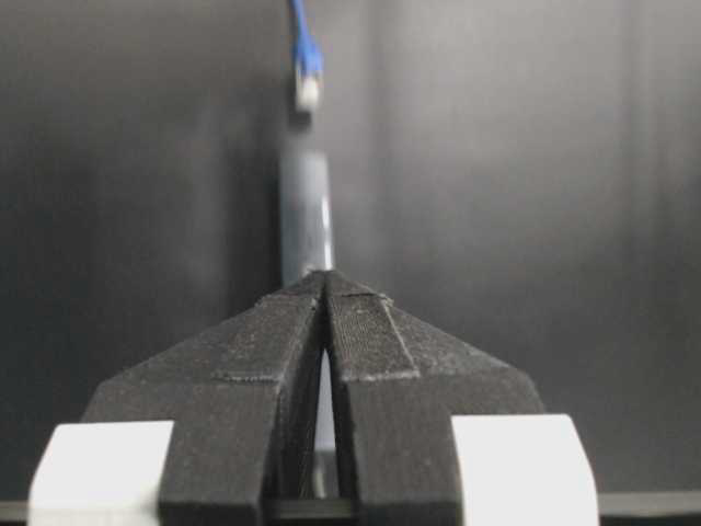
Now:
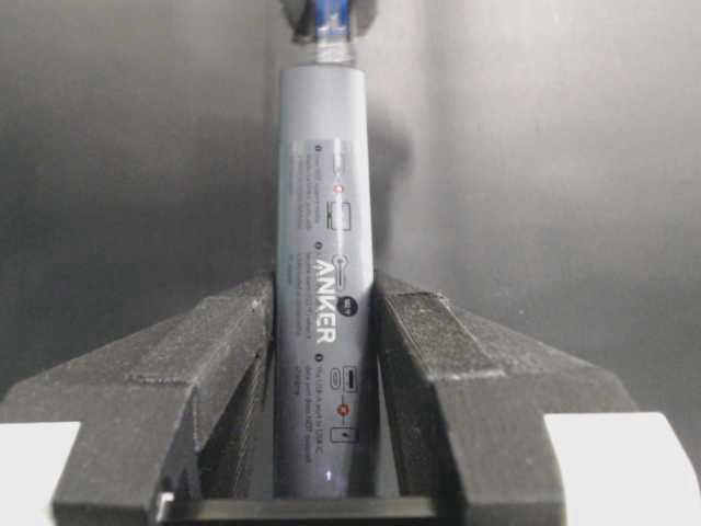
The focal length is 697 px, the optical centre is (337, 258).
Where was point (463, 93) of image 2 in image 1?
[392, 89]
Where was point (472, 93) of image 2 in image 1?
[399, 89]
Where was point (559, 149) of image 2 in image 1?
[465, 133]
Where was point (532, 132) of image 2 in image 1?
[445, 120]
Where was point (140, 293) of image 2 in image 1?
[135, 233]
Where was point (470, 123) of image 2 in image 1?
[397, 111]
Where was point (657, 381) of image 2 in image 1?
[535, 312]
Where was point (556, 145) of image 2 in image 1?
[463, 130]
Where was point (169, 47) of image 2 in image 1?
[162, 45]
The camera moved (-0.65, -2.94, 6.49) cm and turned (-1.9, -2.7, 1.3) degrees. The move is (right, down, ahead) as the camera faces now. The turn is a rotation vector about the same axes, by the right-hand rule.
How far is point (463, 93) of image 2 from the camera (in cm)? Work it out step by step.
Match in image 1: (392, 89)
Lens distortion: small
Without the rotation = (392, 89) rotated by (1.9, 2.7, -1.3) degrees = (422, 62)
Disparity in x = 422 − 463 = -41 px
Pixels from centre = 422 − 337 = 85 px
Depth = (focal length × move right − pixels from centre × move ahead) / disparity = (697 × (-0.65) − 85 × 6.49) / (-41) = (-453.05 − 551.65) / (-41) = -1004.7 / (-41) = 24.5 cm
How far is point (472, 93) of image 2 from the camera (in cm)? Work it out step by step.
Match in image 1: (399, 89)
Lens distortion: small
Without the rotation = (399, 89) rotated by (1.9, 2.7, -1.3) degrees = (429, 62)
Disparity in x = 429 − 472 = -43 px
Pixels from centre = 429 − 337 = 92 px
Depth = (focal length × move right − pixels from centre × move ahead) / disparity = (697 × (-0.65) − 92 × 6.49) / (-43) = (-453.05 − 597.08) / (-43) = -1050.13 / (-43) = 24.4 cm
